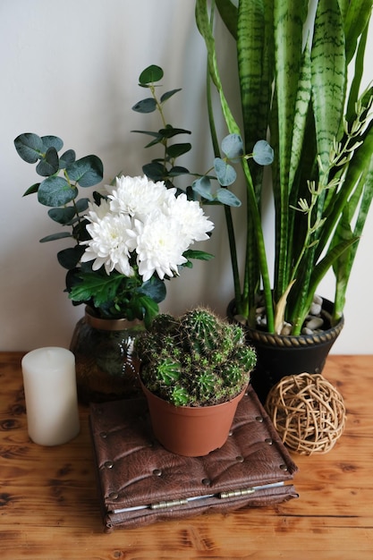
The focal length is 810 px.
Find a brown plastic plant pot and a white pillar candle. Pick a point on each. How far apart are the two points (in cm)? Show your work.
Brown plastic plant pot: pixel (190, 425), depth ≈ 94.4 cm
White pillar candle: pixel (50, 395), depth ≈ 102.0 cm
Gap across the image ≈ 17.7 cm
Depth gap = 102.0 - 94.4 = 7.6 cm
Straight-line distance = √(gap across the image² + depth gap²) = √(17.7² + 7.6²) = 19.3 cm
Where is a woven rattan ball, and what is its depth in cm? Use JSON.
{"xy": [307, 412], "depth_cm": 101.6}
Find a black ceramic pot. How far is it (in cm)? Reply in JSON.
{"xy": [288, 352], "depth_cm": 108.9}
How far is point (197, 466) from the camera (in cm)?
95.9
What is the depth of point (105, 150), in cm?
114.9
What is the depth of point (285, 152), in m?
1.055
